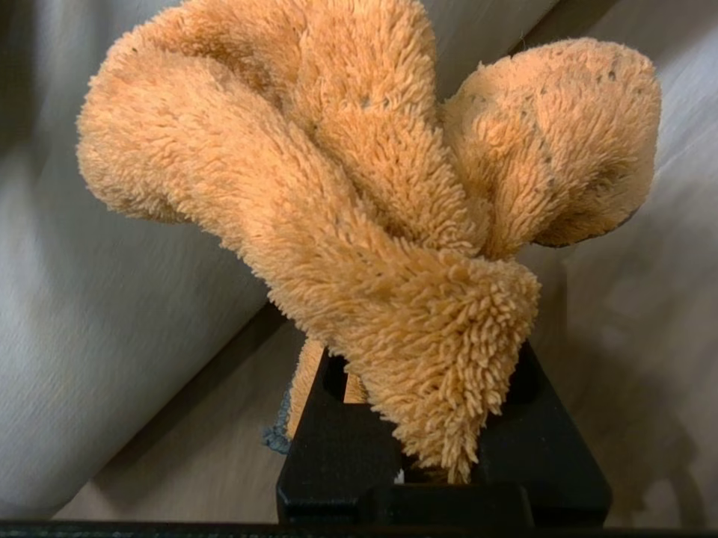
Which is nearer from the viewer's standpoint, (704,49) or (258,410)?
(704,49)

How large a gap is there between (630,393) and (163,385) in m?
0.230

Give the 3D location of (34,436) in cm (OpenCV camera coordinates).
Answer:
(-17.1, 8.8, 25.8)

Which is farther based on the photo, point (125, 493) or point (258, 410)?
point (125, 493)

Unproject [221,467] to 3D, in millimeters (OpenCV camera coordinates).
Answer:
(-92, 134, 326)

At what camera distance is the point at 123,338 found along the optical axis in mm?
238

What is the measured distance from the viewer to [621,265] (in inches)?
7.34

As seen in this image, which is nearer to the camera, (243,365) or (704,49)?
(704,49)

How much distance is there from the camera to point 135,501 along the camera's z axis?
0.385 metres

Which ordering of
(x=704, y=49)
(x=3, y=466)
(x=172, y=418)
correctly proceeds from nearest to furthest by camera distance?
(x=704, y=49), (x=3, y=466), (x=172, y=418)

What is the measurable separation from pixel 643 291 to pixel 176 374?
9.08 inches

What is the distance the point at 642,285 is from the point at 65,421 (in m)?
0.284

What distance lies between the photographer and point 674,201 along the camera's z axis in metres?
0.174

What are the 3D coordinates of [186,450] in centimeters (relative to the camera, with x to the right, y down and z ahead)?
(-12.2, 12.8, 34.5)

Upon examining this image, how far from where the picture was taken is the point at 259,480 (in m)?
0.307

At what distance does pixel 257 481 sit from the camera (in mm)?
308

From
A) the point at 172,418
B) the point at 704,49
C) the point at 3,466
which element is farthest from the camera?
the point at 172,418

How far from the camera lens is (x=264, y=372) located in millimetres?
294

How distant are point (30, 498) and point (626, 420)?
314 mm

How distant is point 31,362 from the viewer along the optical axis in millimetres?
242

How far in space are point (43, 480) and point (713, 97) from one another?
0.367 meters

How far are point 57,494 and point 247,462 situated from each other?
0.108 meters

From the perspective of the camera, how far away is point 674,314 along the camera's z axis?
17.8 cm
